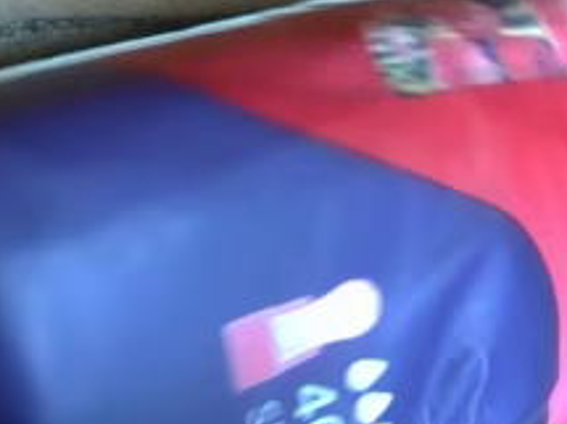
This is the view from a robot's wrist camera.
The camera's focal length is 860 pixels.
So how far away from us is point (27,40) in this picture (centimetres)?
11.5 cm.
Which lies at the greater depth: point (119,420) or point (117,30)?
Point (117,30).
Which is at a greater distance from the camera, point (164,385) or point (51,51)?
Point (51,51).
